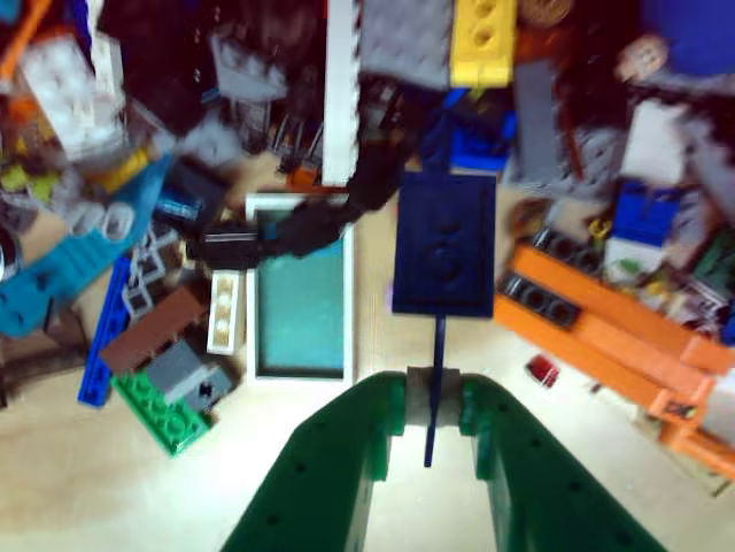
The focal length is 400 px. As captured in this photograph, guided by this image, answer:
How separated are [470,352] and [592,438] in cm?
5.8

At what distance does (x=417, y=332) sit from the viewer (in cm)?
15.8

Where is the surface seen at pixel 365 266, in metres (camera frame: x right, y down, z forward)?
(0.000, -0.006, 0.157)

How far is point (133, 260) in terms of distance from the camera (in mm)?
154

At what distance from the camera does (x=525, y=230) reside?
5.75 inches

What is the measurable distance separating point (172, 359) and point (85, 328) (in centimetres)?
4.4

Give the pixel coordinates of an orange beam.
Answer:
[609,332]

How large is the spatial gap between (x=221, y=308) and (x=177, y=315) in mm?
16

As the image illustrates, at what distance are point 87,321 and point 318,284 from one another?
0.097 metres

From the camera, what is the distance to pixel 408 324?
0.517 feet

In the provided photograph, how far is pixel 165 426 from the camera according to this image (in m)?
0.159

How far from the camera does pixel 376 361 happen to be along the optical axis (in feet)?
0.522

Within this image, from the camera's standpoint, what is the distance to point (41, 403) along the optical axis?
0.556 ft

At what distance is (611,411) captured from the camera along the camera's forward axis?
15.6cm

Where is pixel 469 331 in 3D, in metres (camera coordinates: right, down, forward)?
(0.041, 0.020, 0.157)
